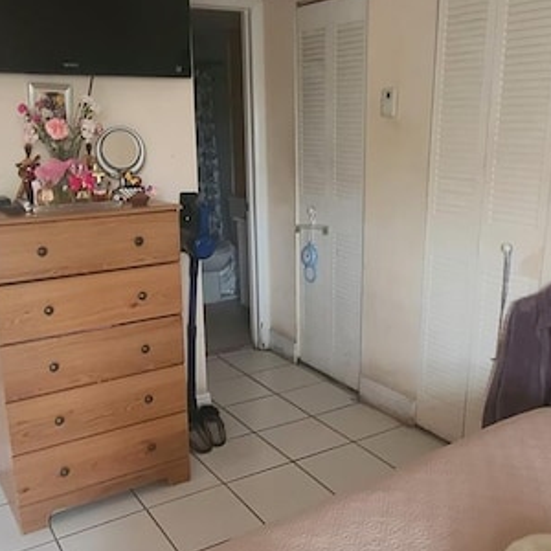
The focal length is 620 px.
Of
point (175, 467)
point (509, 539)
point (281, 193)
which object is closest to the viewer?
point (509, 539)

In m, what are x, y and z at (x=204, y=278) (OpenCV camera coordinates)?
(-0.58, 0.03, 5.05)

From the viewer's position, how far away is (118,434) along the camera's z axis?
7.69 ft

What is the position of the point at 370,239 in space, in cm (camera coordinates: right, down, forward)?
(47, -17, 308)

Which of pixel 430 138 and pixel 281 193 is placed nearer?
pixel 430 138

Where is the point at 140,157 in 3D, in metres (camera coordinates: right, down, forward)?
(-0.60, -0.52, 2.75)

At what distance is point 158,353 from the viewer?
238cm

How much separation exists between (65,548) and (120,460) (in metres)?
0.36

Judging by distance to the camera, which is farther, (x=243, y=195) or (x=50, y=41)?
(x=243, y=195)

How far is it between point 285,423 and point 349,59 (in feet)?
5.96

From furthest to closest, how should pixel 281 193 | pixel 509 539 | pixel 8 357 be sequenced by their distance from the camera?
1. pixel 281 193
2. pixel 8 357
3. pixel 509 539

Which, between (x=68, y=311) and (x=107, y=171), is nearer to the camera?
(x=68, y=311)

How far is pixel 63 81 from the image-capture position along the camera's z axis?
8.30ft

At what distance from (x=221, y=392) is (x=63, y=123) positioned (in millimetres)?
1755

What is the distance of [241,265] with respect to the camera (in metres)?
5.05

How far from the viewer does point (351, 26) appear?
3042mm

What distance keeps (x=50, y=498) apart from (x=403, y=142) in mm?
2063

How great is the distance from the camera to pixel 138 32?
8.28 ft

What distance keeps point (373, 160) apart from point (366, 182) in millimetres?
119

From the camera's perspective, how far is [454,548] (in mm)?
1242

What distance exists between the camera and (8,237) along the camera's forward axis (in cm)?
200

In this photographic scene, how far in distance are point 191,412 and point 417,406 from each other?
1.08 m

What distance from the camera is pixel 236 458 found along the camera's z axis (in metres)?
2.76
